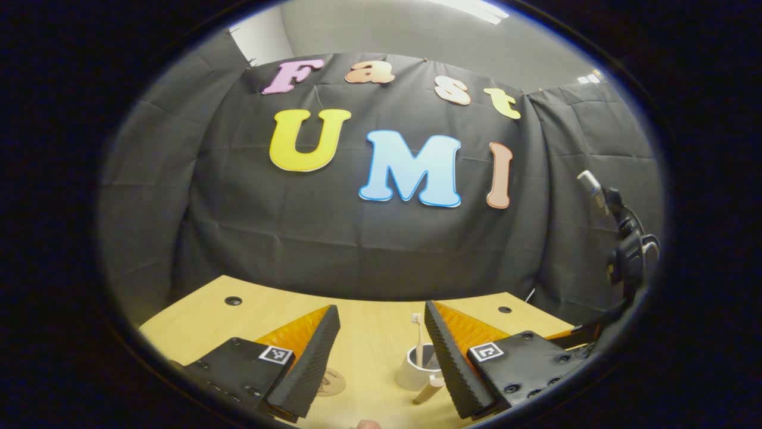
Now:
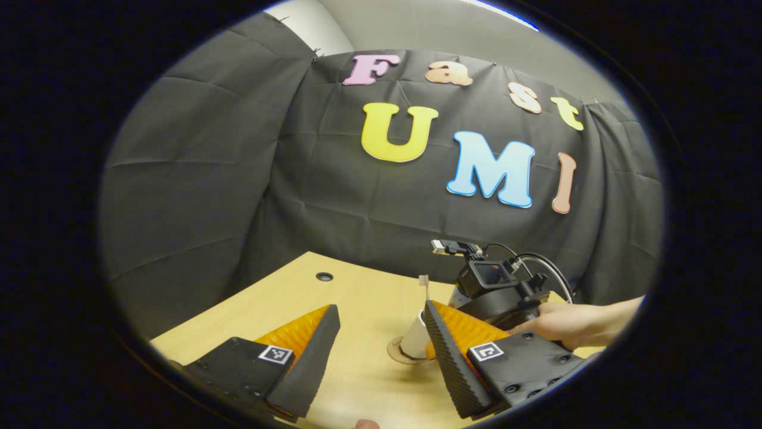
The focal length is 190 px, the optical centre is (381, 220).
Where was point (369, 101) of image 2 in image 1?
[283, 109]
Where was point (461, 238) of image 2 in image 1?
[381, 249]
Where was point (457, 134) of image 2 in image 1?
[370, 135]
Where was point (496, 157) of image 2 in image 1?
[415, 155]
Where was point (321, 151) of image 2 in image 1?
[232, 166]
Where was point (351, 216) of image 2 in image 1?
[260, 234]
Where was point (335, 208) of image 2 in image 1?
[245, 227]
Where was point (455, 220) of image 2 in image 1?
[371, 229]
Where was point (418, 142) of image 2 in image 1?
[327, 147]
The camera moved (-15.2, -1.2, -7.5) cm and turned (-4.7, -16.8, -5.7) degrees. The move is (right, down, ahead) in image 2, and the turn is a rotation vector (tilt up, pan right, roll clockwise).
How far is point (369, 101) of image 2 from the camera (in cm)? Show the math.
Match in image 1: (283, 109)
Lens distortion: too large to triangulate
Depth by eye ~ 83.6 cm
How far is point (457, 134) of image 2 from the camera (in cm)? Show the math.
Match in image 1: (370, 135)
Lens distortion: too large to triangulate
Depth by eye ~ 77.1 cm
